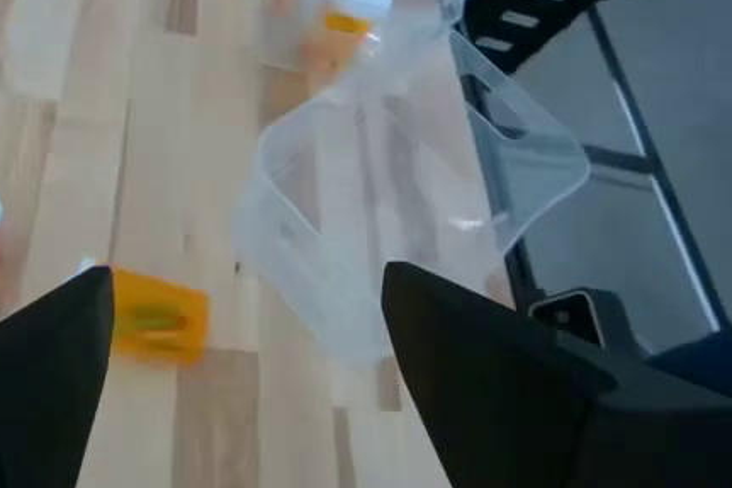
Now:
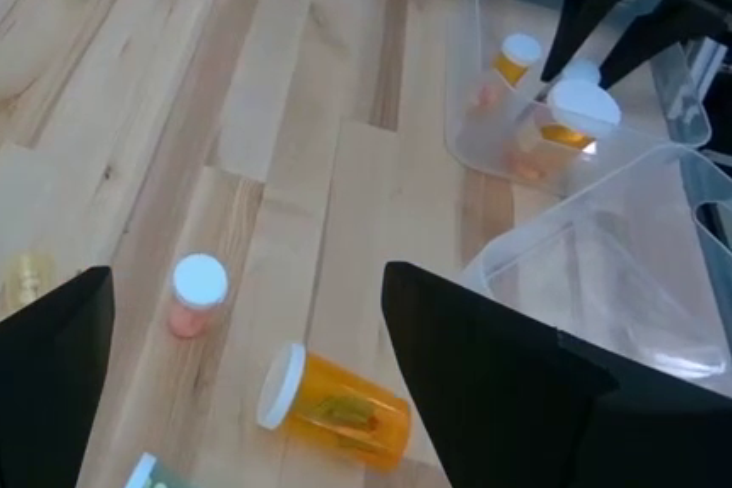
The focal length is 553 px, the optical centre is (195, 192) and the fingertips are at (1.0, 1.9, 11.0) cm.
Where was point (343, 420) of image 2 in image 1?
[152, 325]
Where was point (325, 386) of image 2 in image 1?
[133, 297]
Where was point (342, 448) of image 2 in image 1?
[153, 351]
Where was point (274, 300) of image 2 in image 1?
[75, 219]
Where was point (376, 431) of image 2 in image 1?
[184, 329]
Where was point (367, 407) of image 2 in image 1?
[173, 308]
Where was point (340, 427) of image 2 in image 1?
[149, 332]
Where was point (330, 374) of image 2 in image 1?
[138, 285]
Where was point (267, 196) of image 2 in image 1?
[61, 114]
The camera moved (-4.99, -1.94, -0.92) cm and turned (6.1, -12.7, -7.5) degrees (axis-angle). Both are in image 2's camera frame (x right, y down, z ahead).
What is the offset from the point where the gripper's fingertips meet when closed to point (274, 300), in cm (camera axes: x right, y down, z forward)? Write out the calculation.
Same point in image 1: (75, 219)
Lens distortion: small
With the camera's turn undone = (75, 219) rotated by (-6.1, 12.7, 7.5) degrees = (192, 269)
Shift in x = 192 - 274 = -82 px
Pixels from centre = 192 - 195 = -3 px
Depth = (focal length · move right - pixels from centre · move ahead) / shift = (553 · (-4.99) - (-3) · (-0.92)) / (-82) = (-2759.47 - 2.76) / (-82) = -2762.23 / (-82) = 33.7 cm
Right of the camera = (x - centre x) · depth / focal length = (274 - 195) · 33.7 / 553 = 4.8 cm
Down from the camera = (y - centre y) · depth / focal length = (300 - 192) · 33.7 / 553 = 6.6 cm
From the fingertips = (right, down, depth) - fingertips = (4.8, 6.6, 33.7) - (1.0, 1.9, 11.0) = (3.8, 4.7, 22.7) cm
Is that point where the fingertips would close? no
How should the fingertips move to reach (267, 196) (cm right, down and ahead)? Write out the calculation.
Same point in image 1: (61, 114)
Lens distortion: small
With the camera's turn undone = (61, 114) rotated by (-6.1, 12.7, 7.5) degrees = (194, 166)
Shift in x = 194 - 267 = -73 px
Pixels from centre = 194 - 195 = -1 px
Depth = (focal length · move right - pixels from centre · move ahead) / shift = (553 · (-4.99) - (-1) · (-0.92)) / (-73) = (-2759.47 - 0.92) / (-73) = -2760.39 / (-73) = 37.8 cm
Right of the camera = (x - centre x) · depth / focal length = (267 - 195) · 37.8 / 553 = 4.9 cm
Down from the camera = (y - centre y) · depth / focal length = (196 - 192) · 37.8 / 553 = 0.3 cm
From the fingertips = (right, down, depth) - fingertips = (4.9, 0.3, 37.8) - (1.0, 1.9, 11.0) = (3.9, -1.6, 26.8) cm
Is that point where the fingertips would close? no
